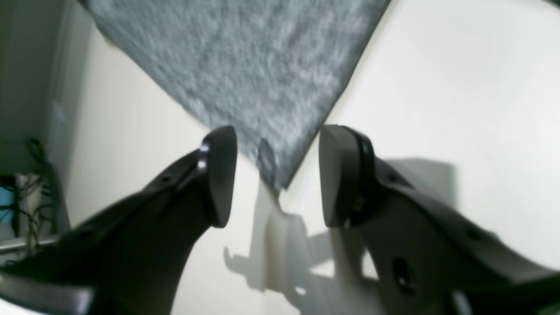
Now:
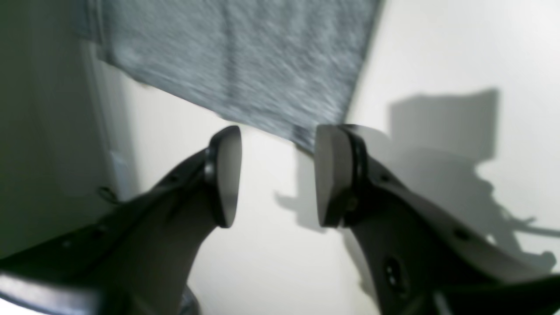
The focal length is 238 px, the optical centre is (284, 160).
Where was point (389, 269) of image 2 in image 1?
on the gripper
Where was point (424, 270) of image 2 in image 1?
on the gripper
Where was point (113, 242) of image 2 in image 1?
on the gripper
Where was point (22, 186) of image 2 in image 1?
out of view
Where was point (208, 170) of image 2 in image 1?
on the gripper
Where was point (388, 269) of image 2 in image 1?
on the gripper
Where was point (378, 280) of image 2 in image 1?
on the gripper
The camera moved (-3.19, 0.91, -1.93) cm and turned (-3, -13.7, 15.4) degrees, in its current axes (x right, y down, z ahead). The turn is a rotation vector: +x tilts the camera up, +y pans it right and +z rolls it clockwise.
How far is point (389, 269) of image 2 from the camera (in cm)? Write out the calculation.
In image 1: it moves with the camera, so can't triangulate
Depth by eye ~ 7.0 cm
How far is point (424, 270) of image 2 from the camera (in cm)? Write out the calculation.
In image 1: it moves with the camera, so can't triangulate
Depth by eye ~ 5.6 cm
